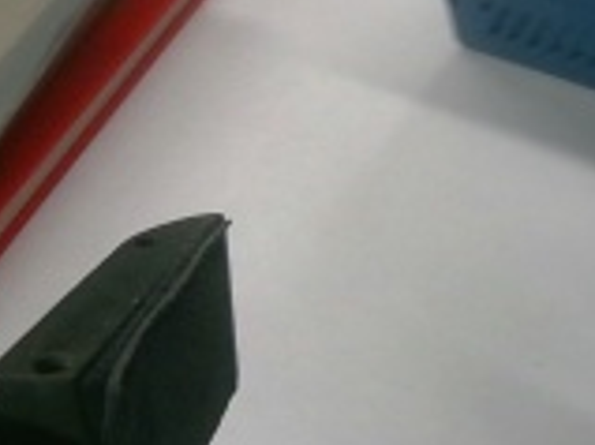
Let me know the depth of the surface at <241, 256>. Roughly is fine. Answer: 21 cm
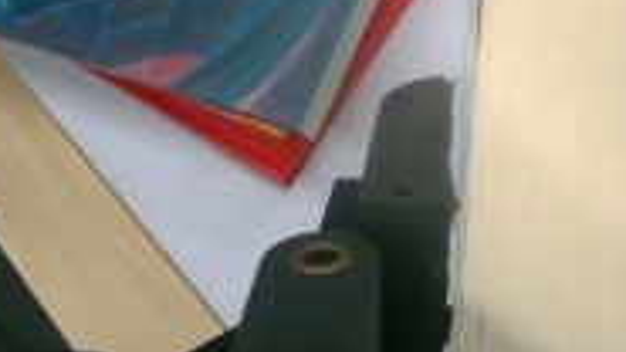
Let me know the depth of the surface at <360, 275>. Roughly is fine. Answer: 7 cm
